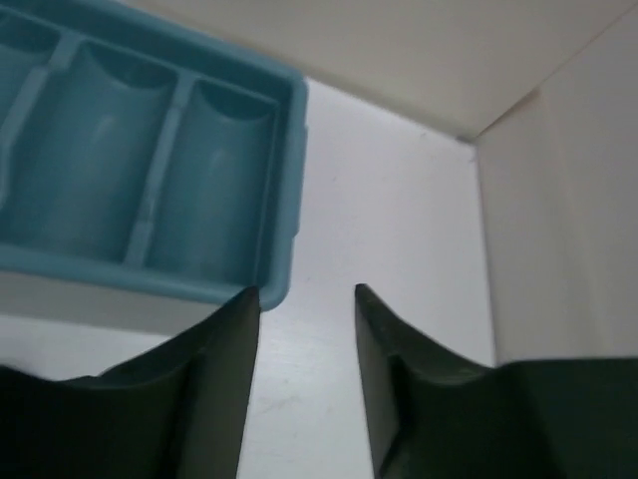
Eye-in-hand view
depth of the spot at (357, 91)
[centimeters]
About 63.4 cm from the camera.
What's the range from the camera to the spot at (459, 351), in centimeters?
It's roughly 52.5 cm from the lens.
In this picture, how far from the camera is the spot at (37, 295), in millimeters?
Roughly 356 mm.
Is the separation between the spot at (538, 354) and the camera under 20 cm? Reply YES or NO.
NO
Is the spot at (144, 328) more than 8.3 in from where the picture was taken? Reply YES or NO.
YES
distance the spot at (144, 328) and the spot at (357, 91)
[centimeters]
I get 47.4 cm.
